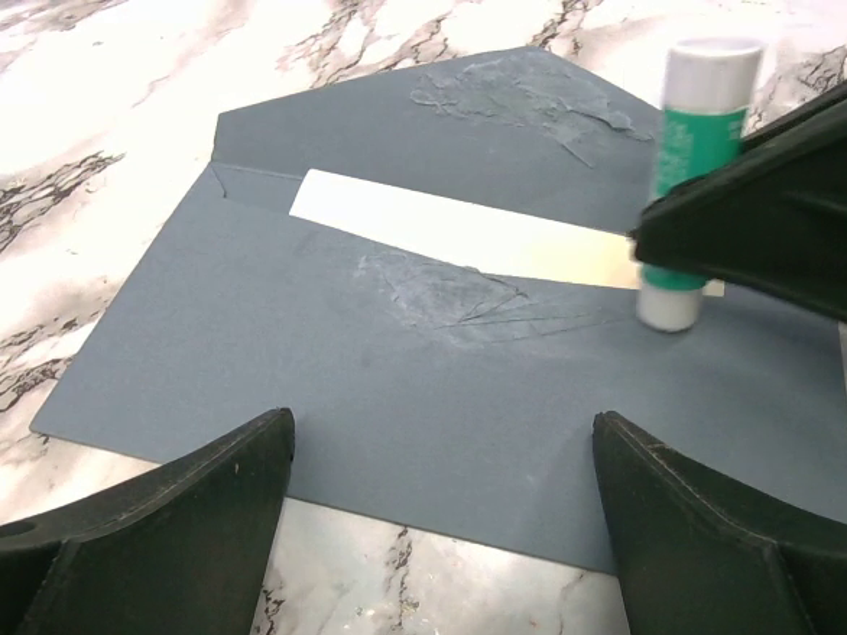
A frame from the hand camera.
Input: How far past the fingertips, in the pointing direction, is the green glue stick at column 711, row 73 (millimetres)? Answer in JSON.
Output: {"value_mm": 39}
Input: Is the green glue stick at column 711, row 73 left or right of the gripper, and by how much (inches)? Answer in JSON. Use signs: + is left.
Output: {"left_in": -2.3}
